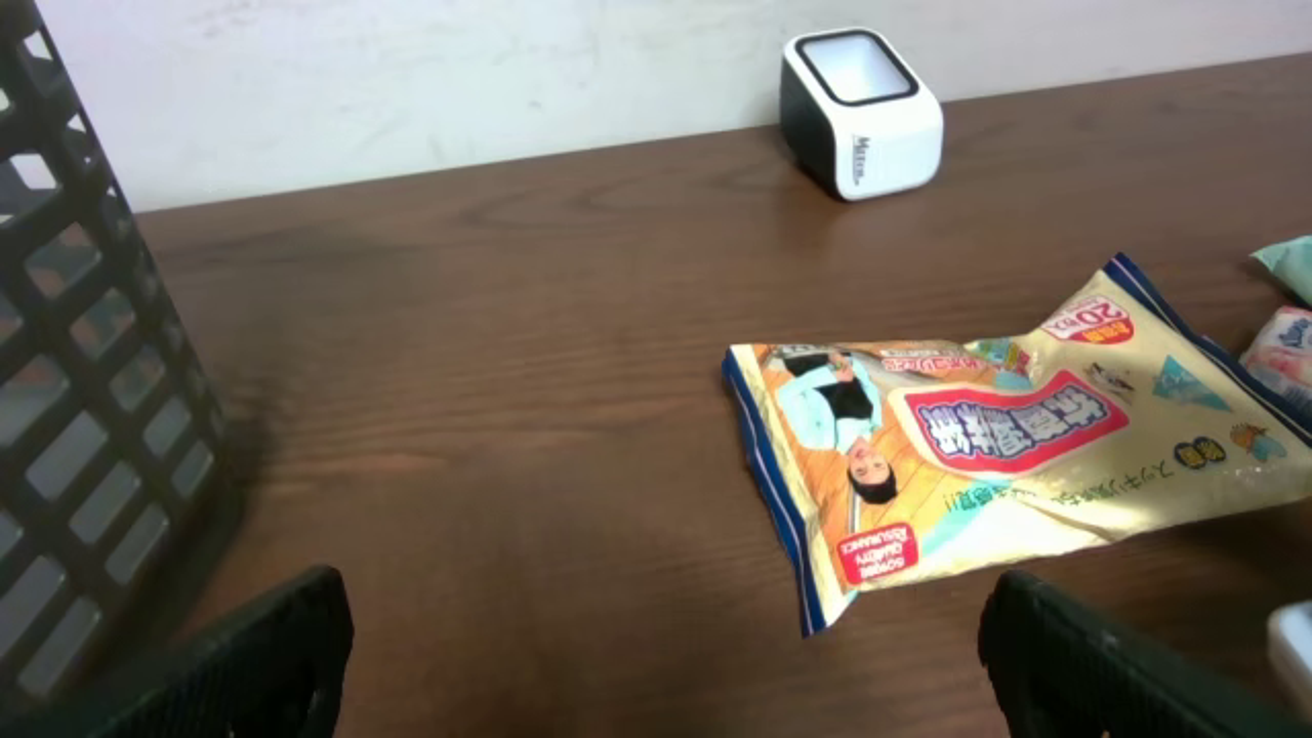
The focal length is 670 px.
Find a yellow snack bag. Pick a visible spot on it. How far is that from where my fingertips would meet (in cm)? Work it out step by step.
Where the fingertips would meet: at (652, 605), depth ≈ 9.5 cm
Yellow snack bag: at (950, 460), depth ≈ 26.7 cm
Forward = object depth - fingertip depth = 26.7 - 9.5 = 17.2 cm
Right of the fingertips ≈ 11.8 cm
Down from the fingertips ≈ 0.3 cm
Distance = √(forward² + right² + down²) = √(17.2² + 11.8² + 0.3²) = 20.9 cm
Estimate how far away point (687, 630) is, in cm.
24.5
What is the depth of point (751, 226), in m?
0.464
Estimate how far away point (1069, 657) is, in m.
0.074
